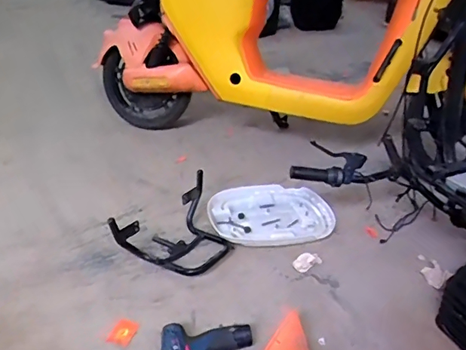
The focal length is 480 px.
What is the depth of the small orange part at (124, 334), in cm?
107.2
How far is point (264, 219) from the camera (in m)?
1.44
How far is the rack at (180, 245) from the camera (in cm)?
127.6
